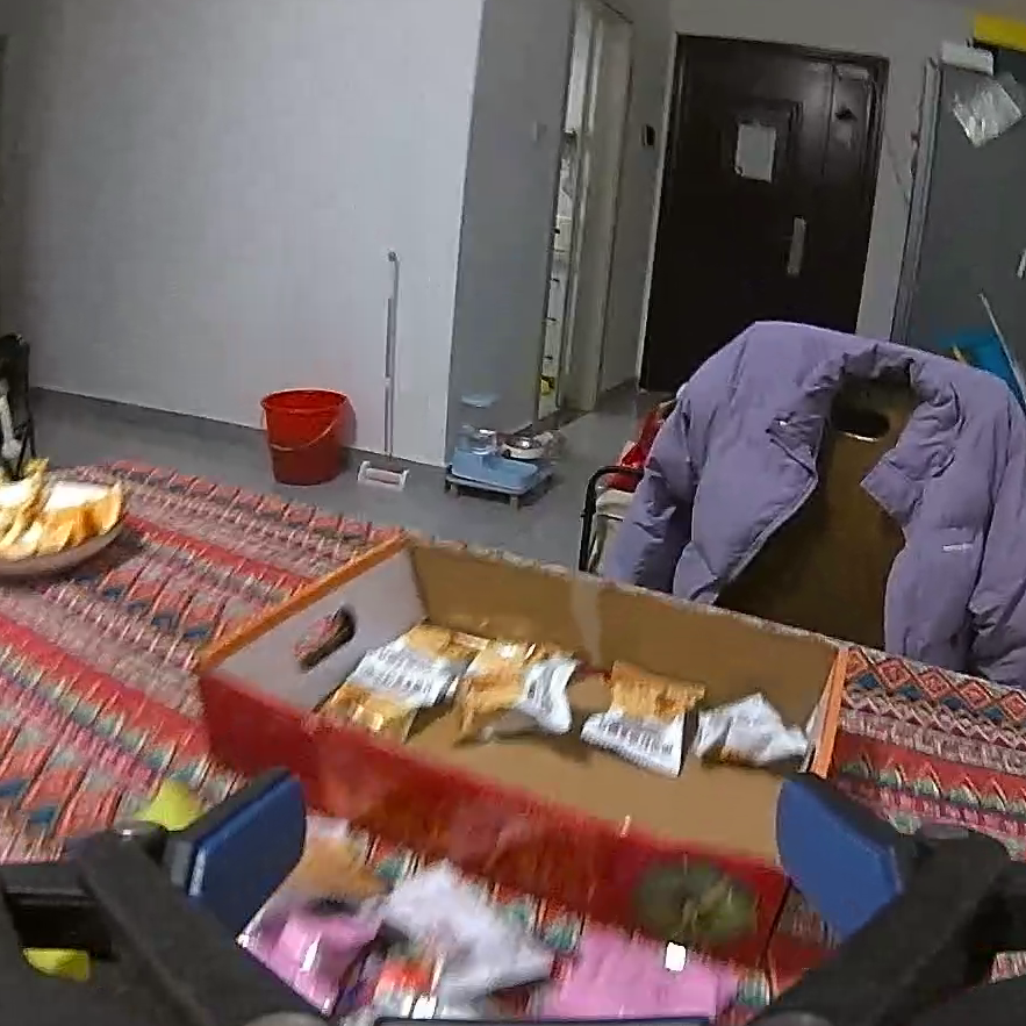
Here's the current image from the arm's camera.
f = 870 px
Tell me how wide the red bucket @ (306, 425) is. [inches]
I'd put it at 11.6 in.

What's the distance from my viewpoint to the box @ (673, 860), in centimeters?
Depth: 35.8 cm.

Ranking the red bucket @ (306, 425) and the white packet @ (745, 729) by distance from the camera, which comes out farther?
My answer is the red bucket.

